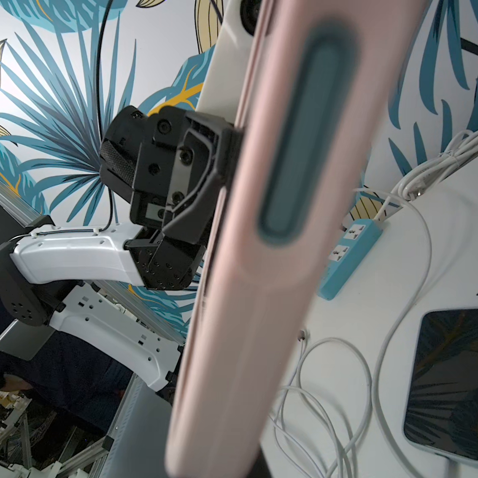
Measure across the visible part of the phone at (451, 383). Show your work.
Real size: about 14.8 cm
Edges: (448, 457), (456, 308)
Apparent size = sqrt((456 - 448)^2 + (457 - 308)^2) = 149 px
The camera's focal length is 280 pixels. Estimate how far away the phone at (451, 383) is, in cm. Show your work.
Depth = focal length * real size / apparent size = 280 * 14.8 / 149 = 27.8 cm
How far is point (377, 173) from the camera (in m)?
0.58
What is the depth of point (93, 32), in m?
0.53
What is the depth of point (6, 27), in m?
0.54
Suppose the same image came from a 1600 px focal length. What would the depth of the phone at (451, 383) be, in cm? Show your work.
Depth = focal length * real size / apparent size = 1600 * 14.8 / 149 = 158.9 cm
